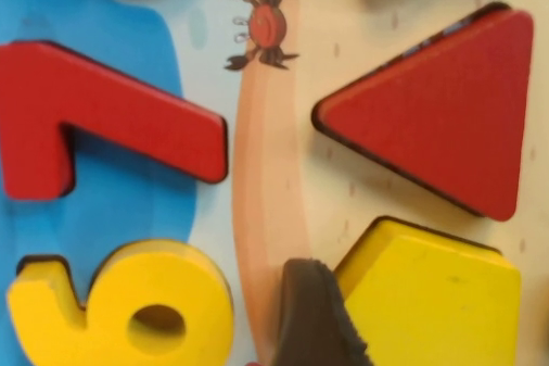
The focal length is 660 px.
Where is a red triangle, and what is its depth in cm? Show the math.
Position in the image: (439, 114)
Edges: (327, 96), (524, 117)
Apparent size = √((524 - 327)² + (117 - 96)²) = 198 px
True size ≈ 3.2 cm
Distance = focal length · true size / apparent size = 660 · 3.2 / 198 = 10.7 cm
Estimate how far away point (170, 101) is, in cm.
10.7
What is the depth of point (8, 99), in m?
0.11
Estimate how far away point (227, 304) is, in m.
0.11
